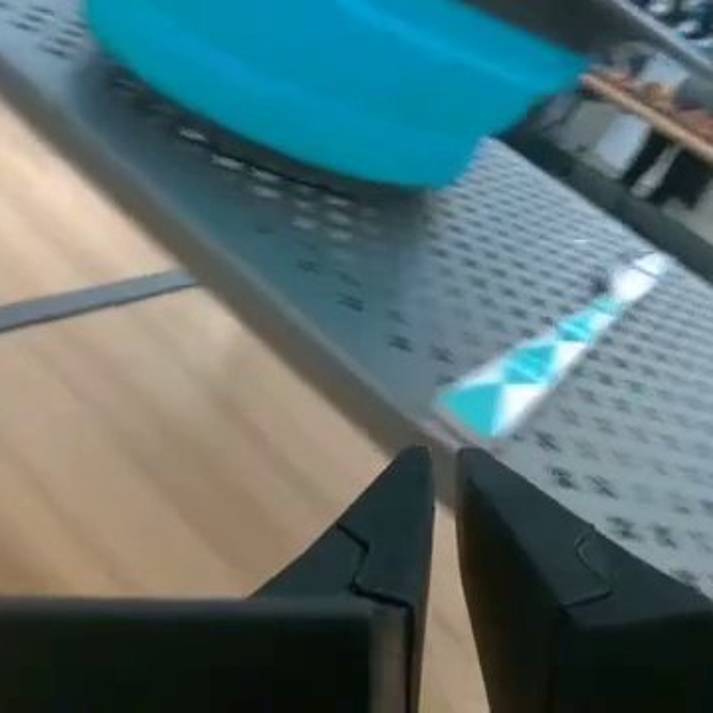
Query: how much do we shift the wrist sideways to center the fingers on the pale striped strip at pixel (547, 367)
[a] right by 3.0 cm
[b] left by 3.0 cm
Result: a
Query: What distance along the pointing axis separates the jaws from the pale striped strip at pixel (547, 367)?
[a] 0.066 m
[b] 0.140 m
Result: a
